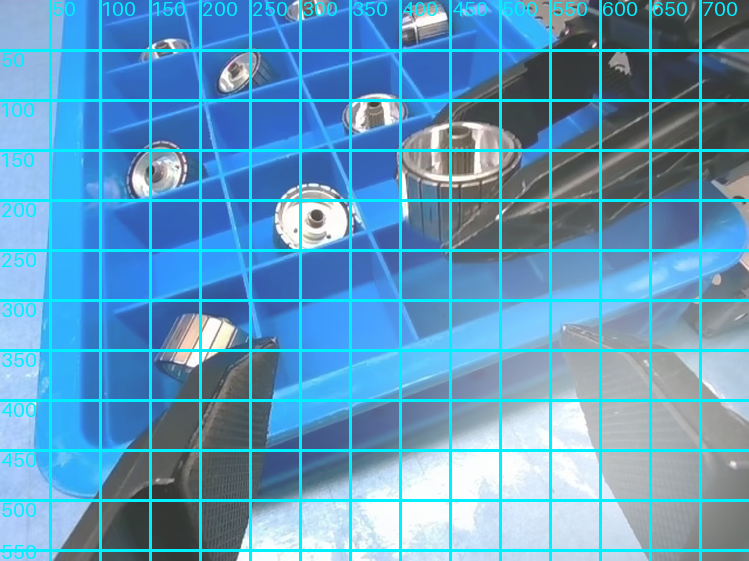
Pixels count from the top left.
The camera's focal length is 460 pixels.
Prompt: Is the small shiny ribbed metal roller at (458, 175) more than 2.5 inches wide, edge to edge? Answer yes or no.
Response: no

